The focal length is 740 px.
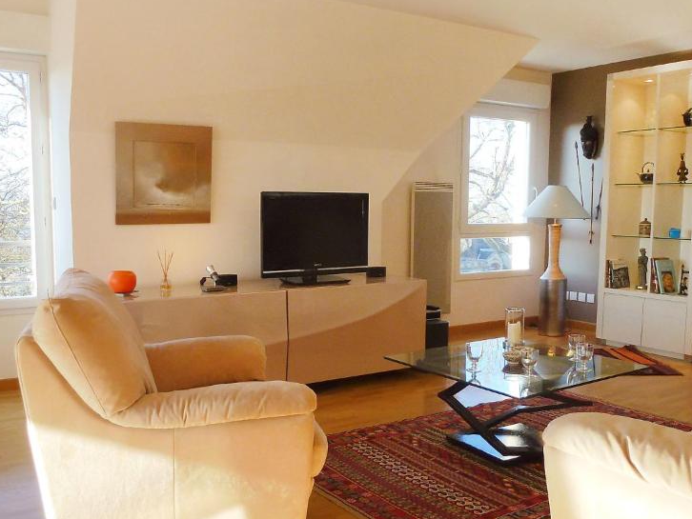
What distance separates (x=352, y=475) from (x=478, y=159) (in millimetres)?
4162

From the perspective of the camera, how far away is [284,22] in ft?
14.4

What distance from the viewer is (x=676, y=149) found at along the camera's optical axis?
6.05m

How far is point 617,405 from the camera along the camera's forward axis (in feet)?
14.6

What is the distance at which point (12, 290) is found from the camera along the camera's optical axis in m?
4.74

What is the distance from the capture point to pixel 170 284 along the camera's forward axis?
4.65m

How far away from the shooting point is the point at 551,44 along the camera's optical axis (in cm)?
574

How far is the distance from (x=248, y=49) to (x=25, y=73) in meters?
1.50

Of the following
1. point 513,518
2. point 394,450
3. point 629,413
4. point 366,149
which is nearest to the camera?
point 513,518

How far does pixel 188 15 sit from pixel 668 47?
3888 mm

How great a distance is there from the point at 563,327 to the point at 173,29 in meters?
4.37

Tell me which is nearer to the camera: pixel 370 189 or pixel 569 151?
pixel 370 189

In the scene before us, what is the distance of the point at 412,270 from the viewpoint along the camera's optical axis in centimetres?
617

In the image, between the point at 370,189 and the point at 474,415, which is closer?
the point at 474,415

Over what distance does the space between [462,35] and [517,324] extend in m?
2.26

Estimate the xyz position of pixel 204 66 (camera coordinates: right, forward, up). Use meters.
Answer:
(-0.84, 4.39, 1.15)

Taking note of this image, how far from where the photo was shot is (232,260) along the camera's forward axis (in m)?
4.97

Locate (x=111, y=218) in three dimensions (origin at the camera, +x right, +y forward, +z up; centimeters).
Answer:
(-144, 447, 25)

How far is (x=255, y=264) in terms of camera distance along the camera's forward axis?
510 centimetres

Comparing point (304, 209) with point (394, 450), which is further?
point (304, 209)

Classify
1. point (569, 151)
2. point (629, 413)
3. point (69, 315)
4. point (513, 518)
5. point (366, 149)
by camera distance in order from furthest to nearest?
1. point (569, 151)
2. point (366, 149)
3. point (629, 413)
4. point (513, 518)
5. point (69, 315)

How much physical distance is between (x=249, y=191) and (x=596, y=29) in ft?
8.82

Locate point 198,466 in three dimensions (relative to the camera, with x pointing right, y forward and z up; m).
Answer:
(-0.47, 2.34, -0.67)
